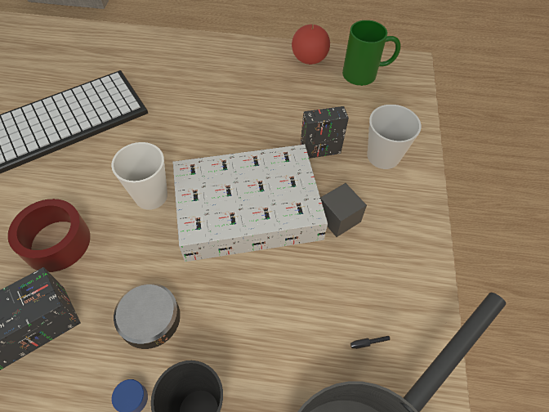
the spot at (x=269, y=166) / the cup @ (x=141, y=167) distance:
209 mm
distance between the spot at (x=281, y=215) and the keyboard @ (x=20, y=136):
498 mm
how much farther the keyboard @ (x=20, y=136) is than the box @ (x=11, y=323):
239 mm
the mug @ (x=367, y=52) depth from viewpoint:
827 mm
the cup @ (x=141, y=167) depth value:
719 mm
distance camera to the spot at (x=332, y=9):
2381 mm
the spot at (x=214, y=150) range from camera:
796 mm
